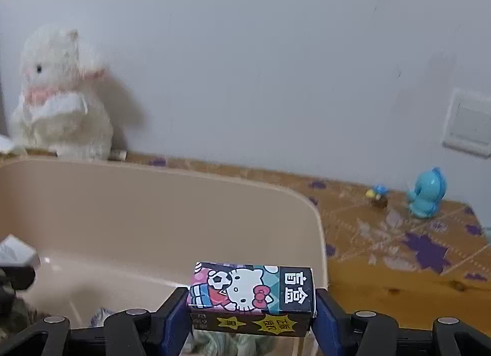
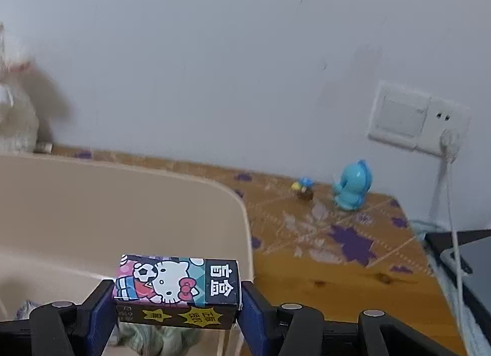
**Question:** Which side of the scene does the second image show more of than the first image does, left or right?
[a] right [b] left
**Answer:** a

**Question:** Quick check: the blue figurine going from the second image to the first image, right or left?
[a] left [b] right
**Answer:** b

